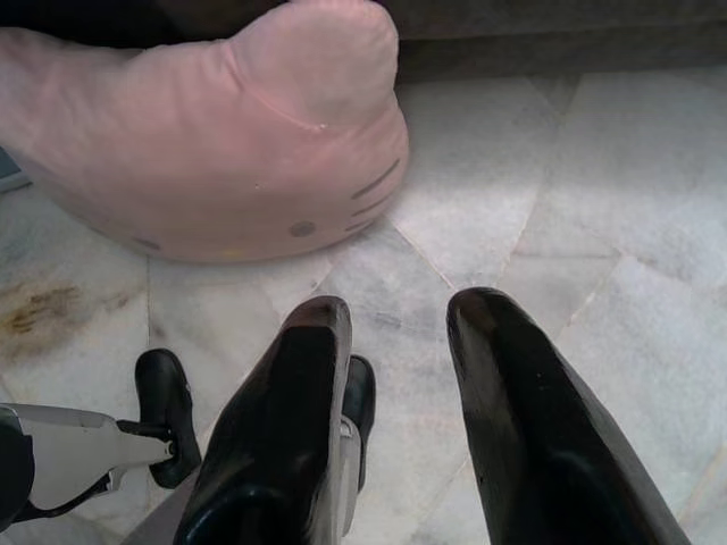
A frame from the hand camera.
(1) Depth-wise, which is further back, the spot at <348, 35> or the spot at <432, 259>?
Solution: Farther: the spot at <432, 259>
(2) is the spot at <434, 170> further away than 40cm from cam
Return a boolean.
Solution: True
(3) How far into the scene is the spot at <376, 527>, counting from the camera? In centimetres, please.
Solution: It's about 63.3cm away.
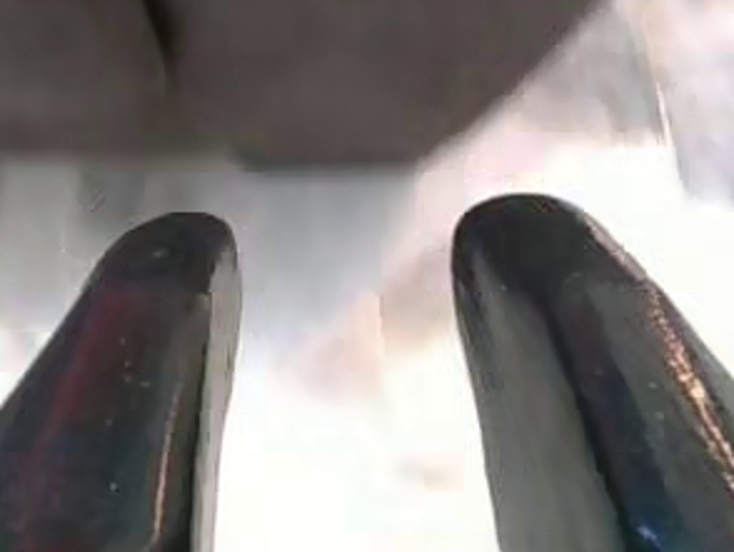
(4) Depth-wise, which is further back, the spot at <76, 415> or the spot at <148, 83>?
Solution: Farther: the spot at <148, 83>
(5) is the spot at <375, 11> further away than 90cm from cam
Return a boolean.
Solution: False
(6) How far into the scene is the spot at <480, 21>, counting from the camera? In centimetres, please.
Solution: It's about 42.5cm away.
